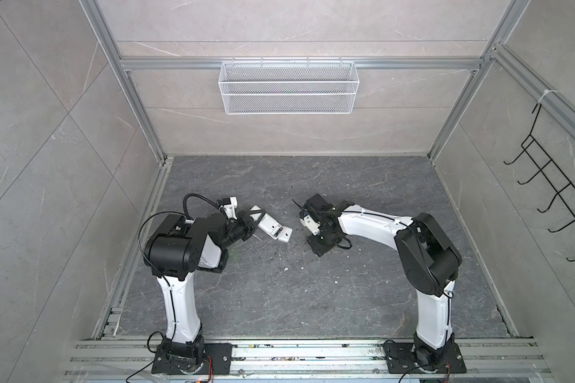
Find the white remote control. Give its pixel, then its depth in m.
(269, 224), 0.941 m
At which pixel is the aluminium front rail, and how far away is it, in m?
(252, 358), 0.766 m
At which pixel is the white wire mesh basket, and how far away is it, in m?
(244, 91), 0.900 m
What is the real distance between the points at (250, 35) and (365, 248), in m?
0.78
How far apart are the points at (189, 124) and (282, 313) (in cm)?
78.1
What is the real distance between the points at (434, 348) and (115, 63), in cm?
117.9
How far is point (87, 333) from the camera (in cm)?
82.0
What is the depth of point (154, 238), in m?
0.56
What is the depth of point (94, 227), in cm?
81.2
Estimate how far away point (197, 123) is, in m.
1.14
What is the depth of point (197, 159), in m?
1.23
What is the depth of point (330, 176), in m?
1.16
